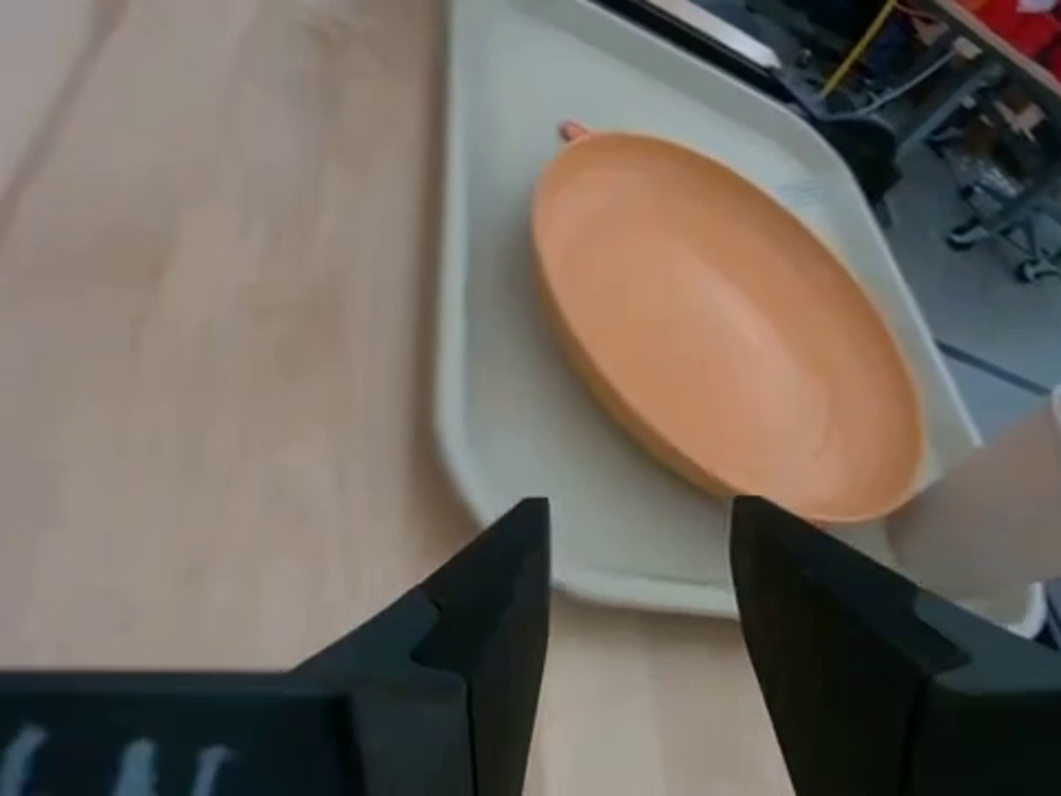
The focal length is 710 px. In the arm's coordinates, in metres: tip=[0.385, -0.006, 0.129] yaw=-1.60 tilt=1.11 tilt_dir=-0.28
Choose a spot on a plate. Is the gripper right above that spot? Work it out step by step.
Plate: pixel (719, 352)
Where the gripper would land: (396, 732)
Gap right in the image ≈ 0.137 m
Gap up in the image ≈ 0.202 m
Image right, in the arm's axes = (cos(yaw), sin(yaw)) = (cos(-1.60), sin(-1.60)) = (-0.029, -1.000)
Image up, in the arm's axes = (-sin(yaw), cos(yaw)) = (1.000, -0.029)
Move = gap right × image right + gap up × image up = 0.137 × (-0.029, -1.000) + 0.202 × (1.000, -0.029) = (0.198, -0.143) m
Goal = tip + move = (0.385, -0.006) + (0.198, -0.143) = (0.583, -0.149) m
Length of the move = √(0.198² + (-0.143)²) = 0.244 m
Lined up (within 0.02 m)? 0.244 ≥ 0.02, so no
